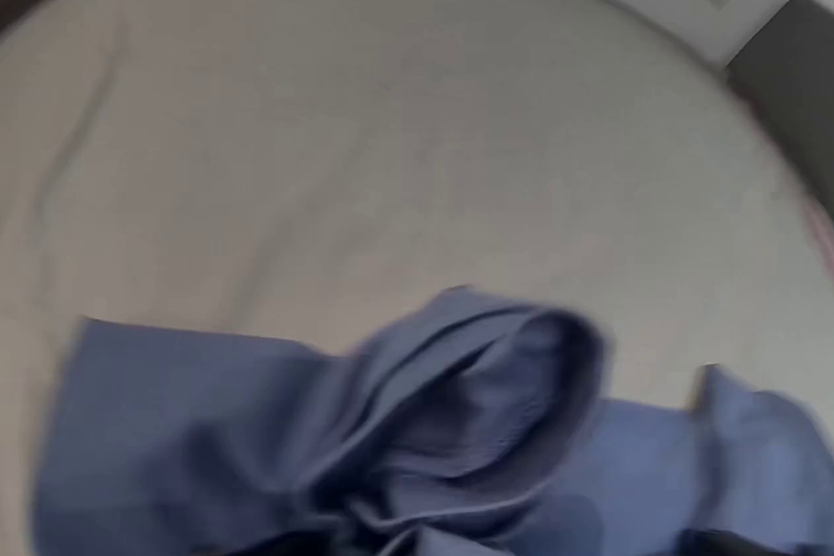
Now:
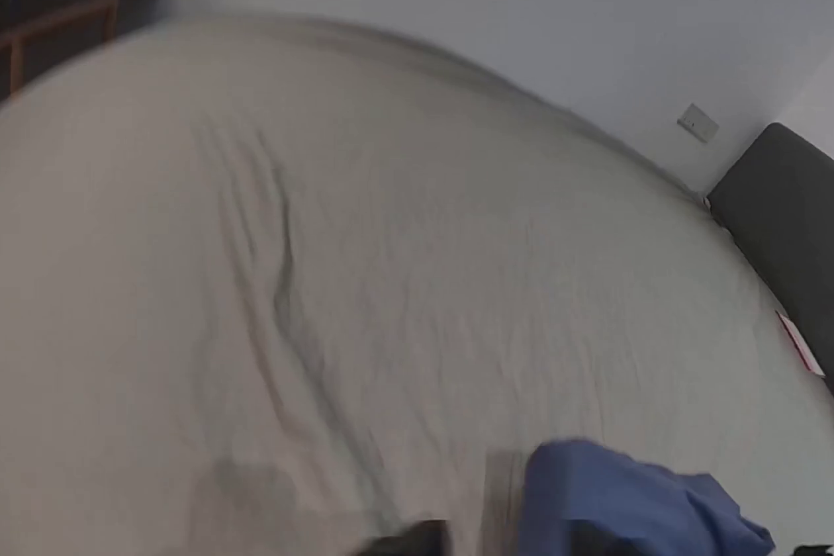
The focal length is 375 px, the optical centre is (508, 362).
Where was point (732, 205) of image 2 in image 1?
[754, 77]
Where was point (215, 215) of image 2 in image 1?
[47, 113]
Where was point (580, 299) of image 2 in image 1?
[463, 102]
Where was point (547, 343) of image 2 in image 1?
[369, 147]
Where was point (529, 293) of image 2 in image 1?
[370, 94]
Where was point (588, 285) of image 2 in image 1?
[488, 90]
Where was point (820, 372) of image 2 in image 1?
out of view
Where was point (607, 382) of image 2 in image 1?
[471, 197]
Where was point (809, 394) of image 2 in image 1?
out of view
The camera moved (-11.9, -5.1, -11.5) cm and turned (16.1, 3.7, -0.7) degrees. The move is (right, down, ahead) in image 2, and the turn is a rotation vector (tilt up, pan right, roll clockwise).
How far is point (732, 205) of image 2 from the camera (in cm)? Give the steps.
Match in image 1: (754, 77)
Lens distortion: too large to triangulate
Estimated depth ≈ 124.7 cm
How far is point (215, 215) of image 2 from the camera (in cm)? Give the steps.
Match in image 1: (47, 113)
Lens distortion: too large to triangulate
Estimated depth ≈ 21.5 cm
